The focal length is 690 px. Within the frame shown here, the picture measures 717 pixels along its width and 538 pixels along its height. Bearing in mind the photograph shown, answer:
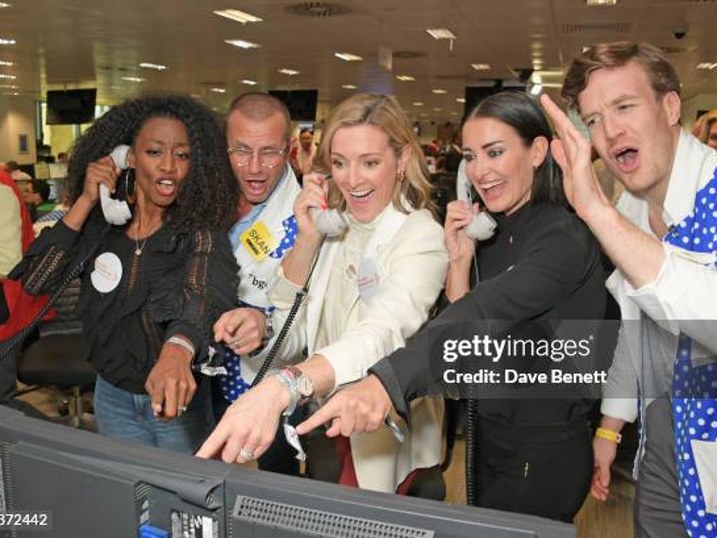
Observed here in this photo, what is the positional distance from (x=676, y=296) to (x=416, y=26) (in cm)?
936

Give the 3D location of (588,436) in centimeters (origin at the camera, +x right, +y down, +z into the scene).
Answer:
(56, 41, 168)

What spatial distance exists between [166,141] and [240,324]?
58 cm

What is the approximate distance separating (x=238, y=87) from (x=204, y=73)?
341 cm

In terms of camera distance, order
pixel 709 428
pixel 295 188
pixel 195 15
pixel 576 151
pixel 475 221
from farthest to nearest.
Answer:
pixel 195 15 → pixel 295 188 → pixel 475 221 → pixel 709 428 → pixel 576 151

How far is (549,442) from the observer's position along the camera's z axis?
1601 mm

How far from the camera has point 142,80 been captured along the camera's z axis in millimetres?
16569

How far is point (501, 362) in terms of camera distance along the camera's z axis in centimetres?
158

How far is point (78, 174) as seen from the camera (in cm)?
205

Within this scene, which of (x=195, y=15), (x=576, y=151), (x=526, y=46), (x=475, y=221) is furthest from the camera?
(x=526, y=46)

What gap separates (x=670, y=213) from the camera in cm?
142

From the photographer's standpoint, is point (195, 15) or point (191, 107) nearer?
point (191, 107)

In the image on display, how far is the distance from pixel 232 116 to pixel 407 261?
2.96ft

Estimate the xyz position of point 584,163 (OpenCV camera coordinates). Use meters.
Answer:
(0.39, -0.18, 1.18)

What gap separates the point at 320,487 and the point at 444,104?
25.4m

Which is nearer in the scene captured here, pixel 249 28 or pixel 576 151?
pixel 576 151

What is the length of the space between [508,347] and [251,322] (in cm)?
63

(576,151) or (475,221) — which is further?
(475,221)

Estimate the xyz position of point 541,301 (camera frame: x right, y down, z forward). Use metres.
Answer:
(0.40, 0.07, 1.50)

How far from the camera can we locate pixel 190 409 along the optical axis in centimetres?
192

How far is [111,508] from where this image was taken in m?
0.81

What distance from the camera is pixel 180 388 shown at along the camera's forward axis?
154 cm

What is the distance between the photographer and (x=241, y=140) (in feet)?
7.01
